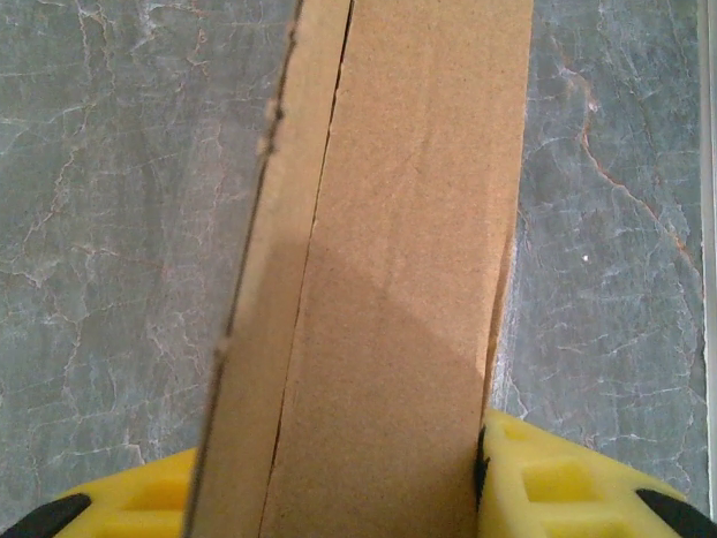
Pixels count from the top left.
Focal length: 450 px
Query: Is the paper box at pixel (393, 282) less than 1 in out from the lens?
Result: no
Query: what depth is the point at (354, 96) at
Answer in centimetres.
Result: 8.1 cm
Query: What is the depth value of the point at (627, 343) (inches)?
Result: 9.6 in
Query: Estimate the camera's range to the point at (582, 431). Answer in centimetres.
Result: 22.9 cm
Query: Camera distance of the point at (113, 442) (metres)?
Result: 0.188 m
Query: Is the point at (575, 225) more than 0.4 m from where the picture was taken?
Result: no
